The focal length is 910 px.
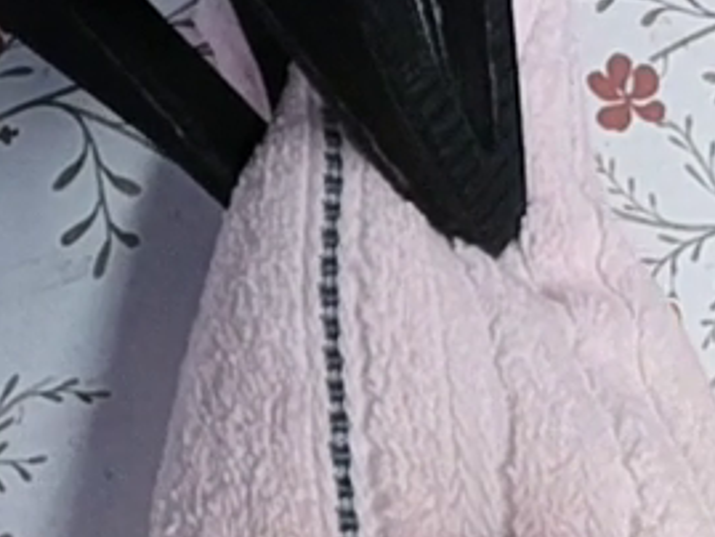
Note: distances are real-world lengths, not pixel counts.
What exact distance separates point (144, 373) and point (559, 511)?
0.260 feet

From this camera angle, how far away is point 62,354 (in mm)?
152

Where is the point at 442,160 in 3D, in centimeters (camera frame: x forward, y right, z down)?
(11.0, 1.0, -1.3)

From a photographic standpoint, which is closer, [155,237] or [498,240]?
[498,240]

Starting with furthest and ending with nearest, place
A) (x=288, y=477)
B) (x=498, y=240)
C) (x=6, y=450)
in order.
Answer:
(x=6, y=450) → (x=498, y=240) → (x=288, y=477)

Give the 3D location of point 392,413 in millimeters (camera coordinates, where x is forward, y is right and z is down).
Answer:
(103, 4, 17)

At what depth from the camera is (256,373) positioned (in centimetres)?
10.5

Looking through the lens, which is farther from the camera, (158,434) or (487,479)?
(158,434)

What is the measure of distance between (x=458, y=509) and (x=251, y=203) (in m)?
0.05

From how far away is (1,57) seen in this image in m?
0.17

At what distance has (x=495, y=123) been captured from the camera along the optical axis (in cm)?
11.9

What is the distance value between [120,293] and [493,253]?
70mm

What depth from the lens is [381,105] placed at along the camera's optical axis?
0.335 feet

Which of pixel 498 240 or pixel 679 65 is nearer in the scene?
pixel 498 240

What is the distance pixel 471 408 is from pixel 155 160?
0.09 m

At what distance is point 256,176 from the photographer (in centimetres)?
11.6

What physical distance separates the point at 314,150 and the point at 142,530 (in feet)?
0.24

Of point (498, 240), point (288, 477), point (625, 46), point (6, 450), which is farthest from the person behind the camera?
point (625, 46)

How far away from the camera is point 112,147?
0.16 meters

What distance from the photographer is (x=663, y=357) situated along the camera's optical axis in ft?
0.42

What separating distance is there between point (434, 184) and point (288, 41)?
2.6cm

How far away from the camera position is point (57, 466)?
0.482 feet

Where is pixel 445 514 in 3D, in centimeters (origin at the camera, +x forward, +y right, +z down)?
(10.1, 1.0, 2.8)
